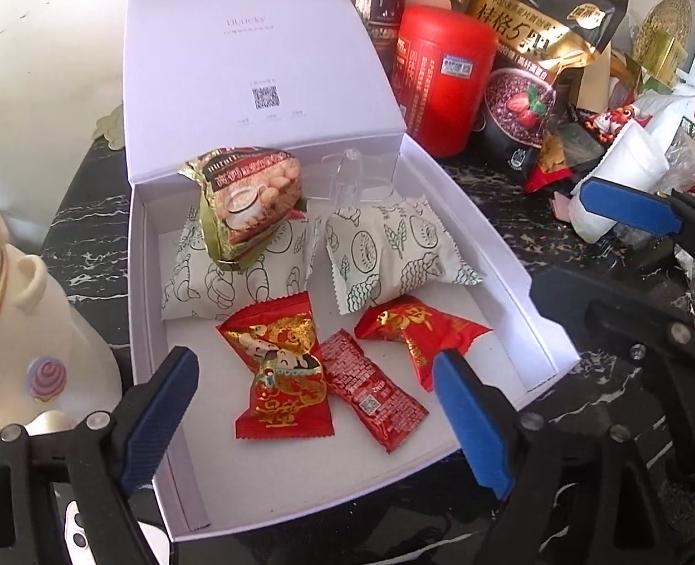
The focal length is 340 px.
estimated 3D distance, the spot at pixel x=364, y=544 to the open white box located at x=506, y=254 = 19 centimeters
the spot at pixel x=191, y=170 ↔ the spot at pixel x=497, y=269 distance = 22 centimeters
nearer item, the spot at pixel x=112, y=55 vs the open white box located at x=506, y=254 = the open white box located at x=506, y=254
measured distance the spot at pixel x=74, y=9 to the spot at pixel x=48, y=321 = 50 centimeters
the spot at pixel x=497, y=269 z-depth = 22 centimeters
